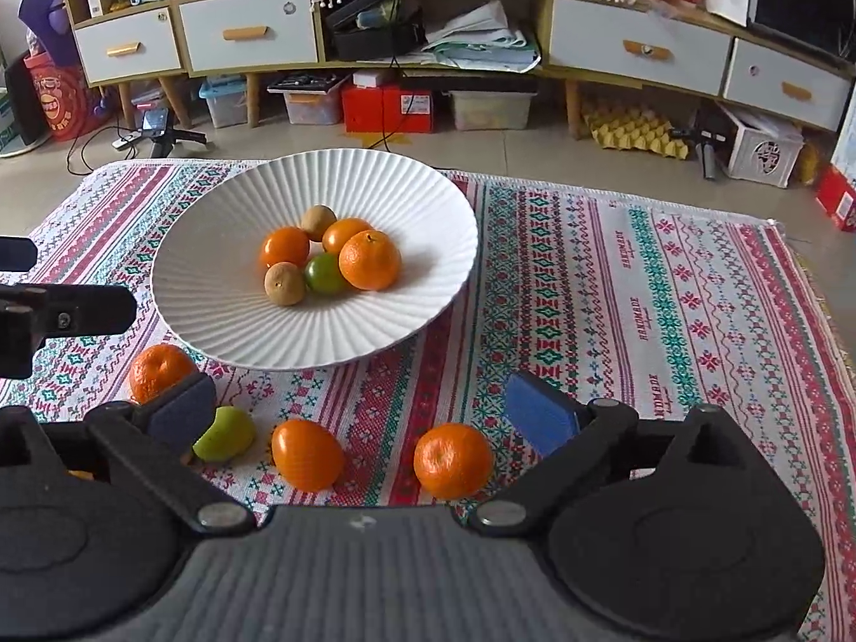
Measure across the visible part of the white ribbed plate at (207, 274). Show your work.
Physical size ≈ 20.2 cm
Edges: (155, 303), (473, 216)
Apparent size = √((473 − 155)² + (303 − 216)²) = 330 px
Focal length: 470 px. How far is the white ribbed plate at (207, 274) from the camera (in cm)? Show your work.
Distance = focal length × physical size / apparent size = 470 × 20.2 / 330 = 28.8 cm
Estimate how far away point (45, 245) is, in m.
0.398
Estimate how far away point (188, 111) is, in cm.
128.5
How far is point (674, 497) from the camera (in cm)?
5.1
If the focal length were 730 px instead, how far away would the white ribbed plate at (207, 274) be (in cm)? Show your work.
Distance = focal length × physical size / apparent size = 730 × 20.2 / 330 = 44.7 cm
